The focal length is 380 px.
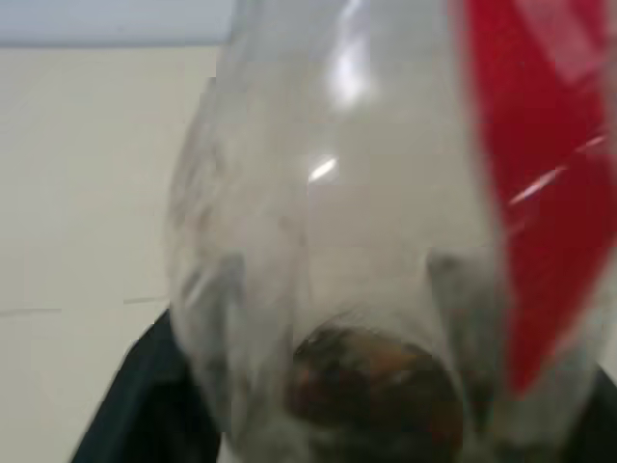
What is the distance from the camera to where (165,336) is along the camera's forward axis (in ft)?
0.233

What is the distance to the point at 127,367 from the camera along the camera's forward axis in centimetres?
6.5
